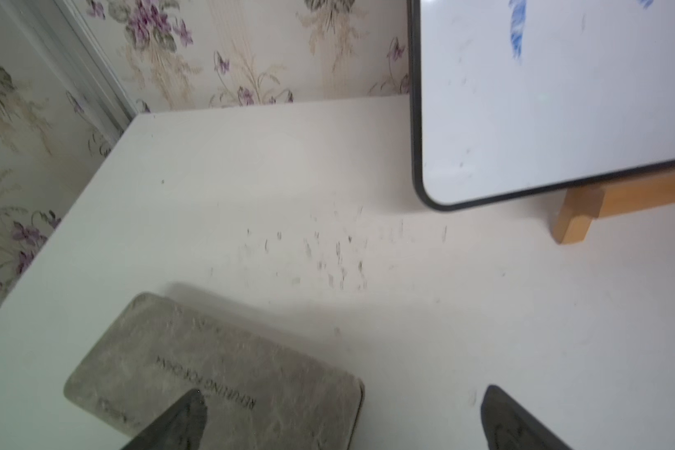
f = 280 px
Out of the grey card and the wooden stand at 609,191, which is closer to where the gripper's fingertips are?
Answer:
grey card
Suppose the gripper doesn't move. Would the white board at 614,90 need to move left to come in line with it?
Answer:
Yes
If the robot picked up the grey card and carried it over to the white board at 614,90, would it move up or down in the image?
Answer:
up
